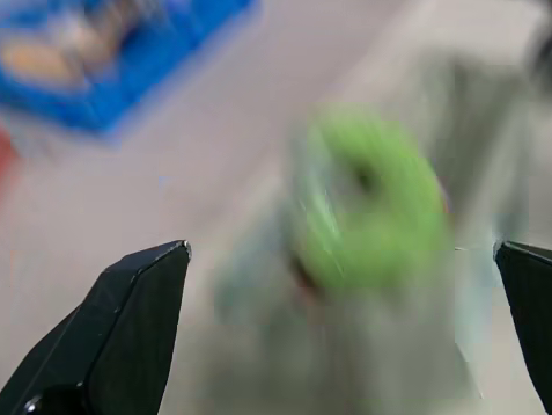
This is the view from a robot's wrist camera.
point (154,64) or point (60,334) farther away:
Point (154,64).
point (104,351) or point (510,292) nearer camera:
Point (104,351).
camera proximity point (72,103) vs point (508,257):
Point (508,257).
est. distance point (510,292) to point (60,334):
88 millimeters.
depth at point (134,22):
586 millimeters.
